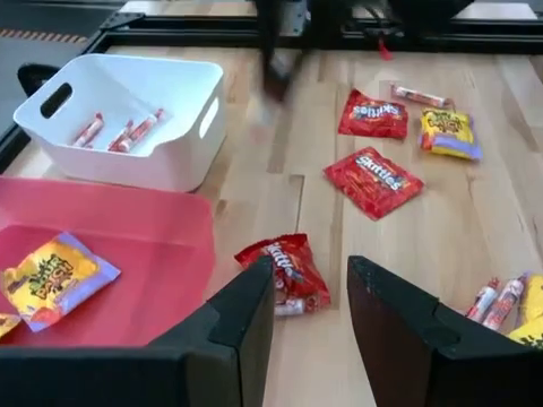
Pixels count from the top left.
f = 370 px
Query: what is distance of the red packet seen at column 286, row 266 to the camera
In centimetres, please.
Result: 31cm
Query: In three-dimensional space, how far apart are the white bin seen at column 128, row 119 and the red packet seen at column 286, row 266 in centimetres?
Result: 31cm
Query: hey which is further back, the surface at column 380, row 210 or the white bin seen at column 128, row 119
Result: the white bin seen at column 128, row 119
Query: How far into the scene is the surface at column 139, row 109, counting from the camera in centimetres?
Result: 49cm
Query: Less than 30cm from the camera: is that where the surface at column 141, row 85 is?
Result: no
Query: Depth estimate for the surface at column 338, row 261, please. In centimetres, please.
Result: 34cm
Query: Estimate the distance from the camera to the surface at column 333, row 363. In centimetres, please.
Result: 28cm
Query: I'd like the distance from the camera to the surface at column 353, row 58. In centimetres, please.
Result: 56cm
